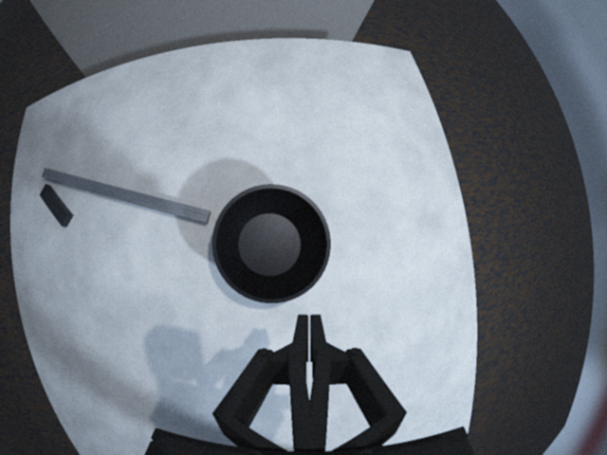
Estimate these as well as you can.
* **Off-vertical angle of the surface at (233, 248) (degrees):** 37
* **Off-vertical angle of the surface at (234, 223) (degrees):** 32
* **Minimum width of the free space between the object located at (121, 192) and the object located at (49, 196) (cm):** 0.7
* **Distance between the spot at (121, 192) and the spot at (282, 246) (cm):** 19.6
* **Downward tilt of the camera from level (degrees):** 77
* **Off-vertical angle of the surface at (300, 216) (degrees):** 32
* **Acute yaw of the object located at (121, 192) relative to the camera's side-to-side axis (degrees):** 13
